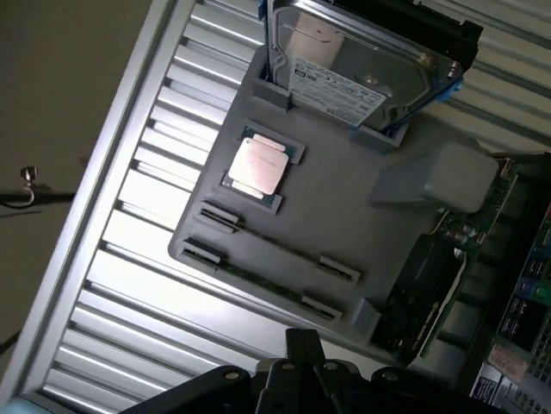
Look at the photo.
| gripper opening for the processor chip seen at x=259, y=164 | 4.3 centimetres. |
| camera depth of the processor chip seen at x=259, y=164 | 28.6 centimetres. |
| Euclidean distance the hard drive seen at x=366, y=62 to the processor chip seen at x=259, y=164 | 13.2 centimetres. |
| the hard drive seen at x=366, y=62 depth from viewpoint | 17.5 centimetres. |
